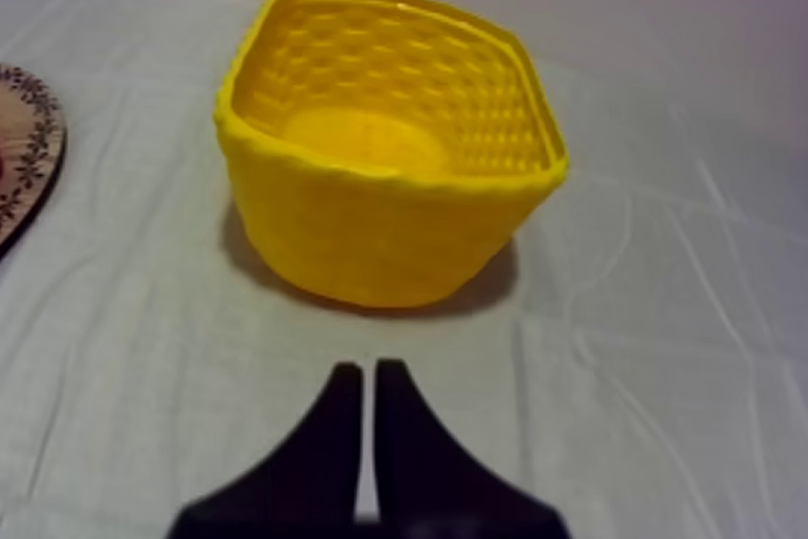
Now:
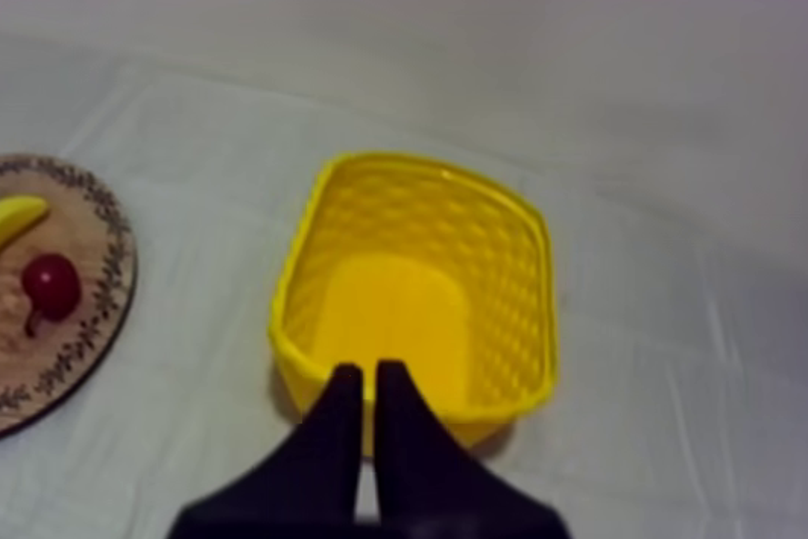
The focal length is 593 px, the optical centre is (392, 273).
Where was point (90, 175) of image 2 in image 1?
[17, 69]
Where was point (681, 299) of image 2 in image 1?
[668, 157]
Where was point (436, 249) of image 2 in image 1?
[400, 99]
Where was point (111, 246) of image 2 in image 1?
[38, 124]
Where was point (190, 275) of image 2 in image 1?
[126, 144]
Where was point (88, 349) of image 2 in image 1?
[7, 220]
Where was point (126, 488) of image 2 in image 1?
[49, 367]
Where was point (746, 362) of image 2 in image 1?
[749, 216]
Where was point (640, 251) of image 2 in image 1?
[616, 115]
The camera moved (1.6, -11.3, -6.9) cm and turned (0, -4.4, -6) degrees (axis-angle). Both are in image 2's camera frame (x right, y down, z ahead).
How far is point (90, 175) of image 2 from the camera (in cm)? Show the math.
In image 1: (17, 69)
Lens distortion: too large to triangulate
Depth ≈ 49.9 cm
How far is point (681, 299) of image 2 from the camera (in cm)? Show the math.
In image 1: (668, 157)
Lens distortion: too large to triangulate
Depth ≈ 58.5 cm
